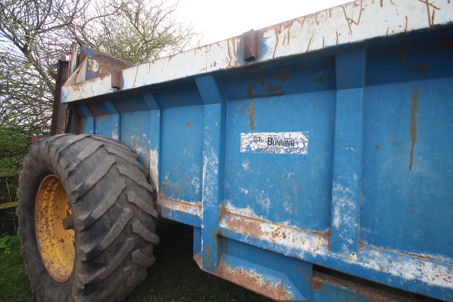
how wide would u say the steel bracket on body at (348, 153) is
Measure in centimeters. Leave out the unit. 12.0
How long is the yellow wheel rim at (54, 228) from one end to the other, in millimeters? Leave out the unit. 835
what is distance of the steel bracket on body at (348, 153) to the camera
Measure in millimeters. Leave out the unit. 1151
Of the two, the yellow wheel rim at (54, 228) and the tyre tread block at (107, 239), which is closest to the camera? tyre tread block
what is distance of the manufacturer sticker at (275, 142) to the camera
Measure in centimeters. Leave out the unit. 137.9
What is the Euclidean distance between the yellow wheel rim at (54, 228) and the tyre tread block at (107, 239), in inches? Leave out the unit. 42.0
